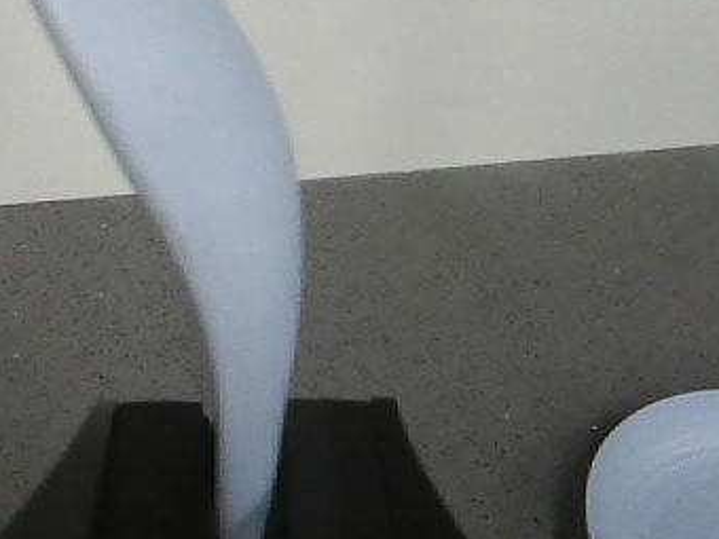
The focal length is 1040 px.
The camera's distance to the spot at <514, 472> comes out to 56 centimetres.
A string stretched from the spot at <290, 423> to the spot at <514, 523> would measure 44 centimetres.
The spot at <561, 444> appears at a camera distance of 58 centimetres.
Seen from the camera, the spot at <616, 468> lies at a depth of 54 centimetres.
